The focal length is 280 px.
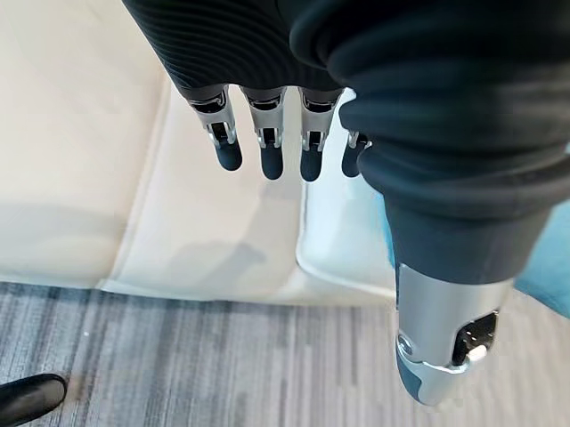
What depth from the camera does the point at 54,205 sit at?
0.213 meters

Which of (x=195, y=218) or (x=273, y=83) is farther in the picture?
(x=195, y=218)

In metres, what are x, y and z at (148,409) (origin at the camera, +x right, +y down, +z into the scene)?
(-0.271, 0.342, 0.534)

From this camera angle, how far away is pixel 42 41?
0.683 ft

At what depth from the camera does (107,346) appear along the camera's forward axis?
1.694 feet

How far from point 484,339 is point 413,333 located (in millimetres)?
15

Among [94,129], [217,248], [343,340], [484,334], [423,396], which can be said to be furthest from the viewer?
[343,340]

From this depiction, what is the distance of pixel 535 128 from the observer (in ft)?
0.141

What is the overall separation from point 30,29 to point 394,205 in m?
0.299

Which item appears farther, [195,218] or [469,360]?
[195,218]

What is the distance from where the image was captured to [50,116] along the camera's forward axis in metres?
0.206

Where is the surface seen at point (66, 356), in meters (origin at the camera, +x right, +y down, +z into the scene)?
(-0.387, 0.218, 0.482)

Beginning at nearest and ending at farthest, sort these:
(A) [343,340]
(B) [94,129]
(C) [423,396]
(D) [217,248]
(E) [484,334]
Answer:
(E) [484,334] < (C) [423,396] < (B) [94,129] < (D) [217,248] < (A) [343,340]

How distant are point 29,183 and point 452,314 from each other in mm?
271

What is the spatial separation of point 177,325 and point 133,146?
0.459m

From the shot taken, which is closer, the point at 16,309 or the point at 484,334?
the point at 484,334

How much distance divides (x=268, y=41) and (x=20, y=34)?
251mm

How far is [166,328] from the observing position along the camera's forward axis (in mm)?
577

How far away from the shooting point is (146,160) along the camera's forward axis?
0.789ft

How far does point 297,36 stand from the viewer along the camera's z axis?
0.056 metres

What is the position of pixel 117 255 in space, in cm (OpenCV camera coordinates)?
(-15.3, 2.2, 24.7)

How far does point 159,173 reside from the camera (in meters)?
0.246

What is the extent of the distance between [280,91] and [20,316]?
58.6cm
